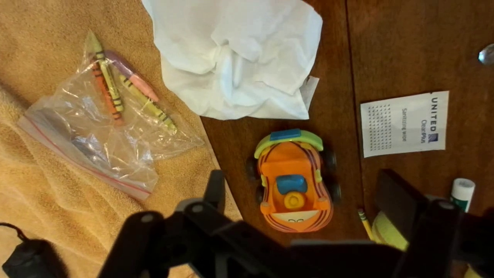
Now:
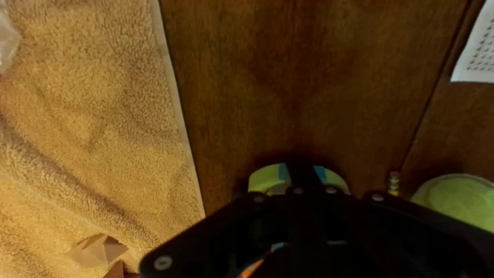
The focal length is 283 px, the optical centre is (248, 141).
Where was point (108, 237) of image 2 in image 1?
hidden
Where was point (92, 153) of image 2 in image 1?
hidden
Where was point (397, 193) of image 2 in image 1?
[367, 221]
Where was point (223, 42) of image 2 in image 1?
[244, 159]
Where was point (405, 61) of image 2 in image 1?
[337, 151]
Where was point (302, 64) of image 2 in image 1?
hidden
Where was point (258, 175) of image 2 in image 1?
hidden
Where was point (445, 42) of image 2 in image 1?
[352, 140]
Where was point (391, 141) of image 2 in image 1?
[350, 191]
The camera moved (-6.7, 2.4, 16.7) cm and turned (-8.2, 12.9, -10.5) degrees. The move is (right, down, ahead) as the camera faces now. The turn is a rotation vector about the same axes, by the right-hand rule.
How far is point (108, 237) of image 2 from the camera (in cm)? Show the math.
Same point in image 1: hidden, so can't triangulate
Estimated depth ≈ 25.4 cm
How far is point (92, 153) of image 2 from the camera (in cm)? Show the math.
Same point in image 1: hidden, so can't triangulate
Estimated depth ≈ 21.7 cm
